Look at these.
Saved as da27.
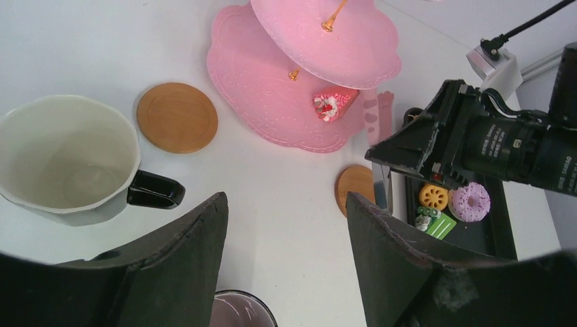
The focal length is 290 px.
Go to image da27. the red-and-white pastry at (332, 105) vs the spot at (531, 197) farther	The spot at (531, 197)
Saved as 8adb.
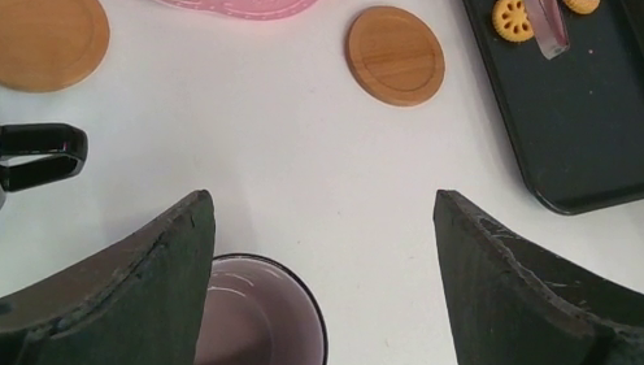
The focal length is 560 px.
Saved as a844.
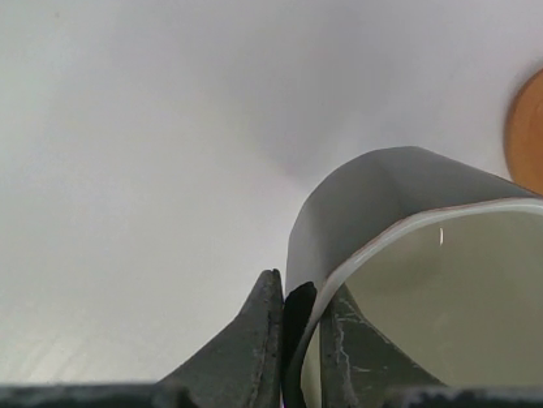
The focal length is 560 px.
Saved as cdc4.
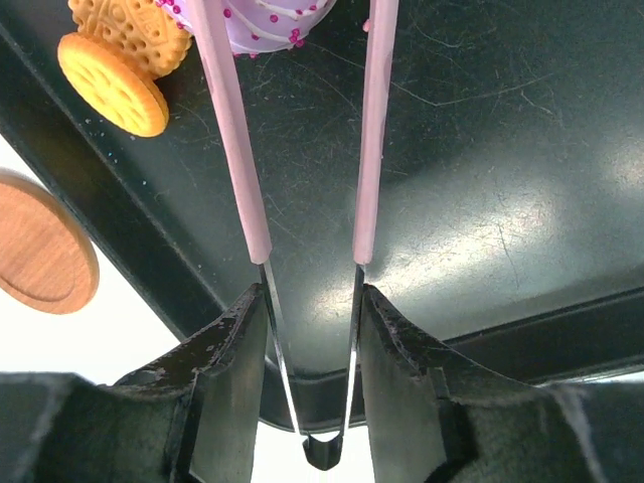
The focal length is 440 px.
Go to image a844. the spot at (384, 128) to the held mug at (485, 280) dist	0.121 m
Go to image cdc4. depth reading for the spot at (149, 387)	0.065 m
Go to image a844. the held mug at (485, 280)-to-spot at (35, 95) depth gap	0.087 m
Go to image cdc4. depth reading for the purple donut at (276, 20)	0.127 m
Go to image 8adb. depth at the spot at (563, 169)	0.486 m
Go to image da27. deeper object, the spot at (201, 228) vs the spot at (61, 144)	The spot at (61, 144)
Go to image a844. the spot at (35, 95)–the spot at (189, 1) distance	0.084 m
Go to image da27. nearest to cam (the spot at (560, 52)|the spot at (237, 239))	The spot at (237, 239)
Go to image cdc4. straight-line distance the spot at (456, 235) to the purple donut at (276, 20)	0.104 m
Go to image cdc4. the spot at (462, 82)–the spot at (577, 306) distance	0.102 m
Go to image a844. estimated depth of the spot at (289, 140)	0.275 m
